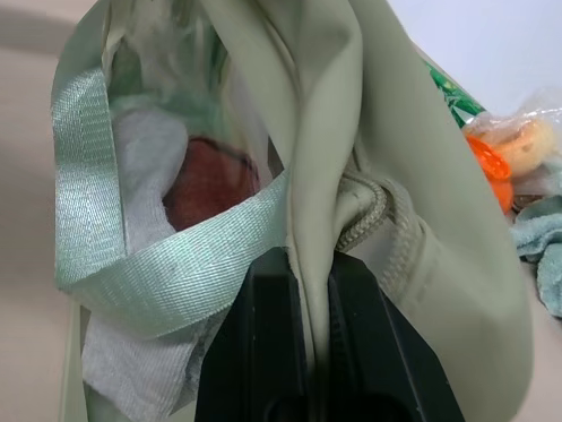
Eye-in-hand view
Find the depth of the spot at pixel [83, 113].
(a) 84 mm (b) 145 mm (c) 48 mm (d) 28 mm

(b)

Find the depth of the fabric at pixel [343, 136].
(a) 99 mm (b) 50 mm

(a)

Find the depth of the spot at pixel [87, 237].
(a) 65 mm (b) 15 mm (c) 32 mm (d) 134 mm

(d)

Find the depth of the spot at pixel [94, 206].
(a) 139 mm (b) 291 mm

(a)

